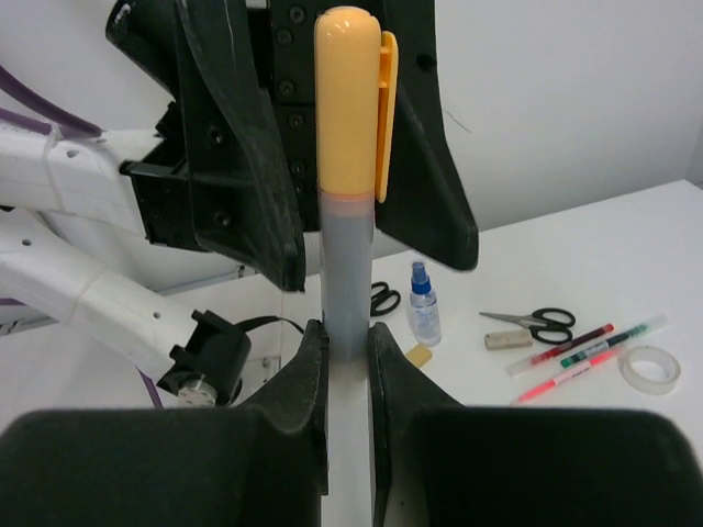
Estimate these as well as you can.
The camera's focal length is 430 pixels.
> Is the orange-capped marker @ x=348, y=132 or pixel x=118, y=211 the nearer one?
The orange-capped marker @ x=348, y=132
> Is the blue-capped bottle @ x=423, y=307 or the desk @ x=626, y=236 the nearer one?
The blue-capped bottle
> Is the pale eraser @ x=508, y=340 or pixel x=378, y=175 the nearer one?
Pixel x=378, y=175
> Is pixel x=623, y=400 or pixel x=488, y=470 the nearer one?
Pixel x=488, y=470
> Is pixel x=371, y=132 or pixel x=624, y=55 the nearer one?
Pixel x=371, y=132
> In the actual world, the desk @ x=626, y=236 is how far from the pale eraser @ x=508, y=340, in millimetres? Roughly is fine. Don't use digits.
Two hundred seventy-five millimetres
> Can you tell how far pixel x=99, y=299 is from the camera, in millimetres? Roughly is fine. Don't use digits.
Three hundred seventy-four millimetres
